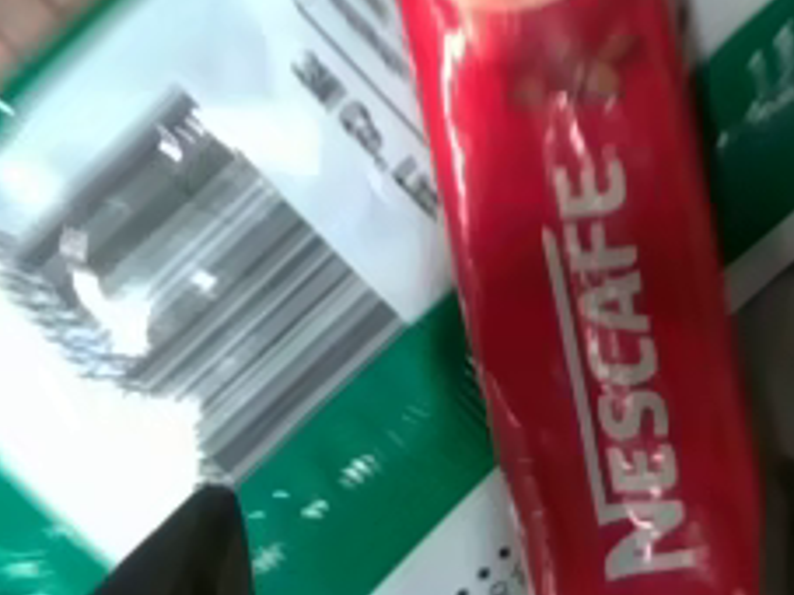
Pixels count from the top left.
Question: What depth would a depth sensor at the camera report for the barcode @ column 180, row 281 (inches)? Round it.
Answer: 5

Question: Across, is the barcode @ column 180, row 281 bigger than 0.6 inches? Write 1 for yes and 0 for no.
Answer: 1

